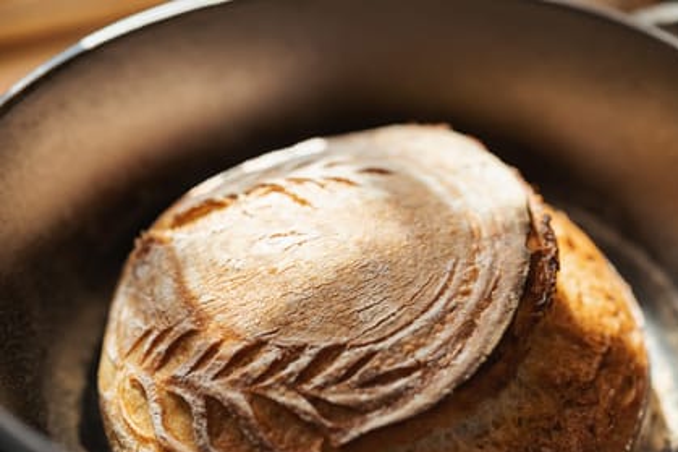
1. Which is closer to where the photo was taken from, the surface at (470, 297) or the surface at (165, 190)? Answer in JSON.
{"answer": "surface at (470, 297)"}
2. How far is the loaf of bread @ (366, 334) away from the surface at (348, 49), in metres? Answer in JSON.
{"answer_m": 0.200}
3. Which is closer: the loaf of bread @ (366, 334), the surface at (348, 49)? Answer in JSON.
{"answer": "loaf of bread @ (366, 334)"}
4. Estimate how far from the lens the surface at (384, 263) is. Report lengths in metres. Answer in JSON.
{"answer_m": 0.463}
